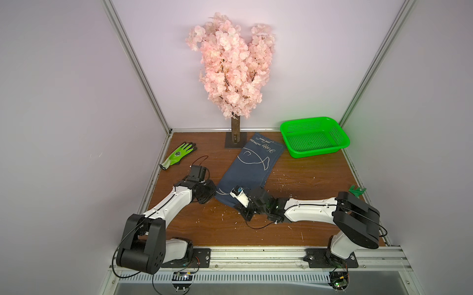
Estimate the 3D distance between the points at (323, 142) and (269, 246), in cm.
72.1
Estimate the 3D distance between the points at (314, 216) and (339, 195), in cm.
9.3
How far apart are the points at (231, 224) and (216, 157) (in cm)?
40.5
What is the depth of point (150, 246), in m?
0.417
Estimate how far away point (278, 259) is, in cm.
75.7
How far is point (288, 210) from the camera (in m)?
0.589
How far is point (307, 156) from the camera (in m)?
1.074
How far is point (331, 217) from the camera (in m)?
0.471
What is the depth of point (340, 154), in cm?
110.8
